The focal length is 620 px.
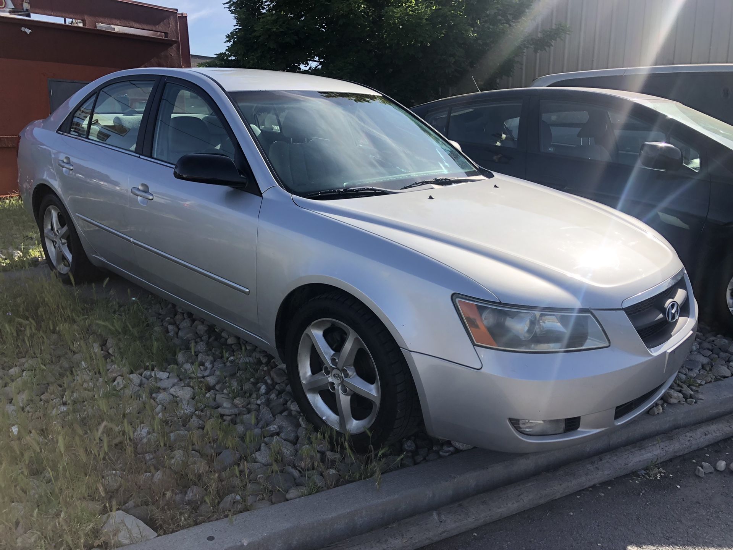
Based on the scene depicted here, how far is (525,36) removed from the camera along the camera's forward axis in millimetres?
11570

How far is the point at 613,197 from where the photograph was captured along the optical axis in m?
4.51

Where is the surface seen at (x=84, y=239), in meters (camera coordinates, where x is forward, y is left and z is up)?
(4.35, 1.99, 0.25)

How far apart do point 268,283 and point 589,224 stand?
158 centimetres

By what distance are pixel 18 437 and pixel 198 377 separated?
963 millimetres

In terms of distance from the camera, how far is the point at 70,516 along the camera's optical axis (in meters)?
2.23

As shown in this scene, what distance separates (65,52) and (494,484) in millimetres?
11849

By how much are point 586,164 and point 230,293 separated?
303 cm

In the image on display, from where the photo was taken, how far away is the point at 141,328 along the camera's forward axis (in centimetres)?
401

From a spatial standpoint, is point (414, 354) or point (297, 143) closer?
point (414, 354)

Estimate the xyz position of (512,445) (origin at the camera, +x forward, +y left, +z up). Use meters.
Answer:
(2.34, -0.55, -0.65)

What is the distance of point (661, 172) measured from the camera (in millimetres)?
4328

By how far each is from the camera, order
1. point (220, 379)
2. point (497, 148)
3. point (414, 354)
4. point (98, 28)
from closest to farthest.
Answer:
1. point (414, 354)
2. point (220, 379)
3. point (497, 148)
4. point (98, 28)

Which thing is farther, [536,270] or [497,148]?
[497,148]

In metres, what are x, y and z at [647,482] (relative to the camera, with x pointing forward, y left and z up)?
(2.80, -1.28, -0.94)

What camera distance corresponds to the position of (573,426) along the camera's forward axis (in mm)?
2363

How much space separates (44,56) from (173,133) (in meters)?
9.33

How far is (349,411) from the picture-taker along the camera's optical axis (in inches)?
109

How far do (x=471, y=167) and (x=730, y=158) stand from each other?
1739 mm

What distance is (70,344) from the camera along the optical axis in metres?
3.78

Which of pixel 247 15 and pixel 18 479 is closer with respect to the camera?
pixel 18 479

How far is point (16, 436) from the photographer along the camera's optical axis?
2.79m

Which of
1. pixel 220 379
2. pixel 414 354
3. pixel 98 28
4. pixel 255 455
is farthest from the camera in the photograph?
pixel 98 28
